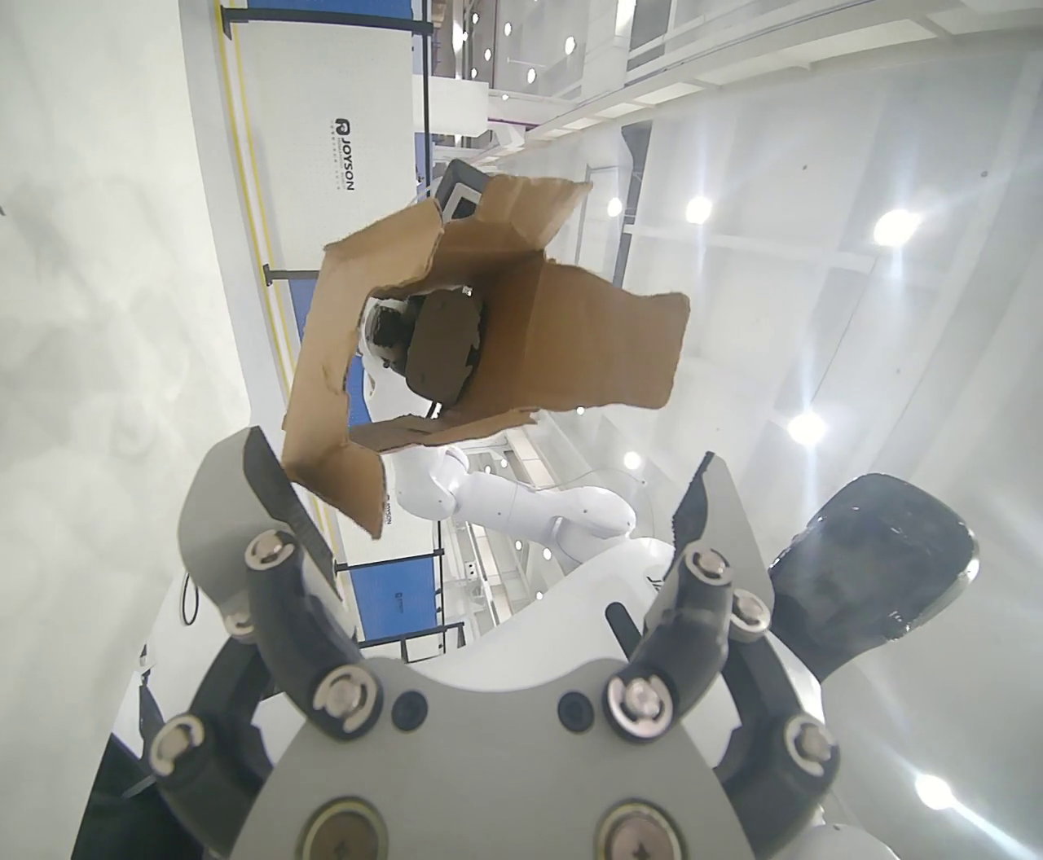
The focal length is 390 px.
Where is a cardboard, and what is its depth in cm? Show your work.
Pixel: (566, 339)
Edges: (405, 208), (506, 427)
Size in pixels = sqrt((506 - 405)**2 + (427 - 208)**2) = 241 px
Physical size ~ 8.4 cm
Distance = focal length * physical size / size in pixels = 390 * 8.4 / 241 = 13.6 cm
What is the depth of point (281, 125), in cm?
223.2
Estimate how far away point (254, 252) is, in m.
2.563
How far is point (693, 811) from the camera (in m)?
0.047
